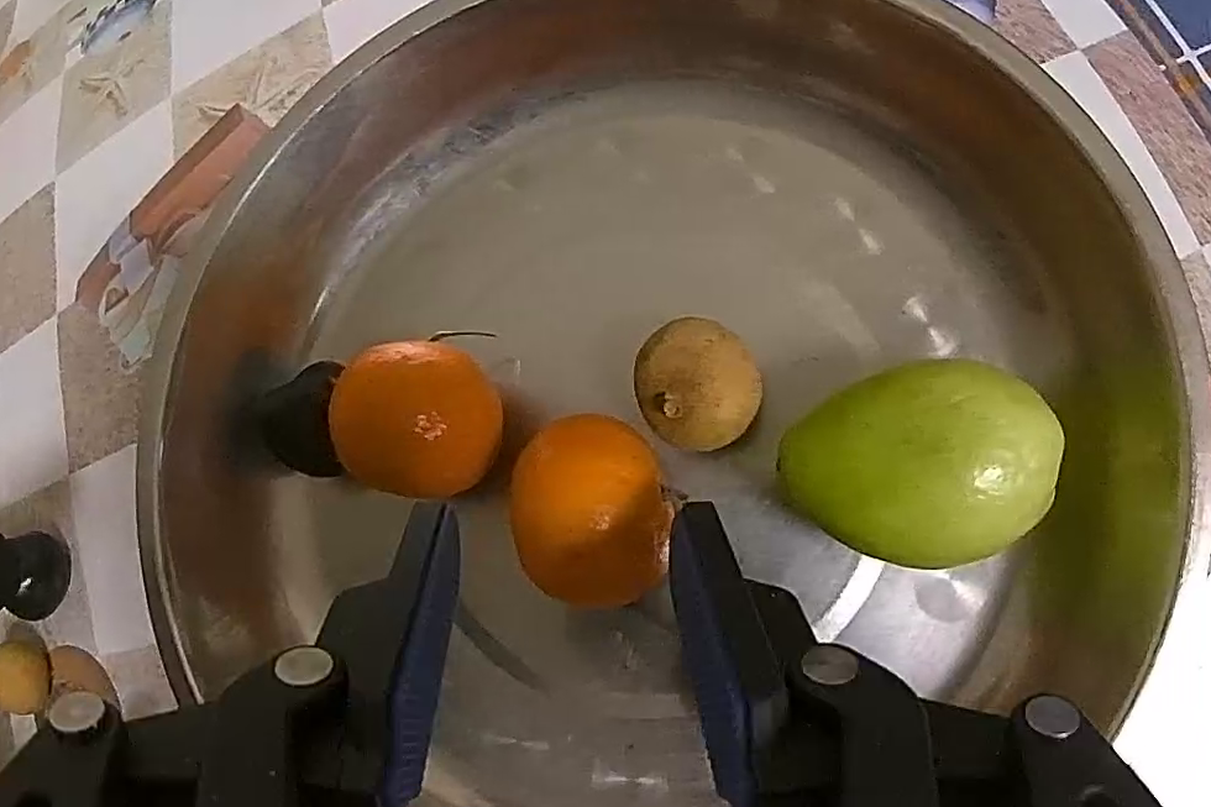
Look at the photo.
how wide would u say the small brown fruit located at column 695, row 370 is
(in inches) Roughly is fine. about 1 inch
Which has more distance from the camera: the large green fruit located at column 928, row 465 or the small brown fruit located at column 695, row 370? the small brown fruit
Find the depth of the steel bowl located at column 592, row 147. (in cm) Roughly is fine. about 18 centimetres
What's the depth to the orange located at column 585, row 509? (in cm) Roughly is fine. about 13 centimetres
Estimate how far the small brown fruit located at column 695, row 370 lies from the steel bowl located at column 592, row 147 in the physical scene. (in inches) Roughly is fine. about 3 inches
